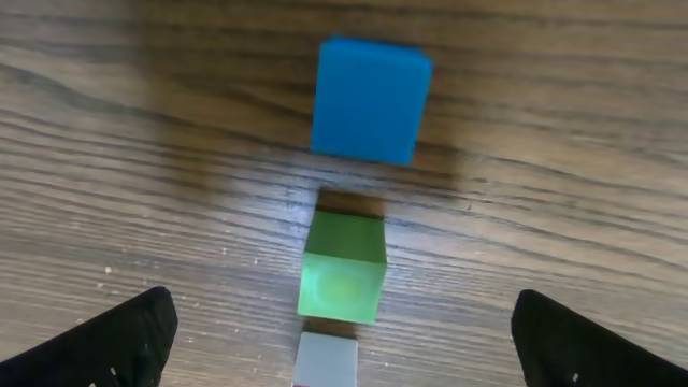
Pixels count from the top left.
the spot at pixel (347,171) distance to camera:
12.2 cm
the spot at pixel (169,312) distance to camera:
9.8 cm
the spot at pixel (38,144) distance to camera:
12.4 cm
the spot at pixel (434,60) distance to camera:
10.4 cm
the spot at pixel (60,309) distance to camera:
16.0 cm
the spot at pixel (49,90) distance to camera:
11.5 cm
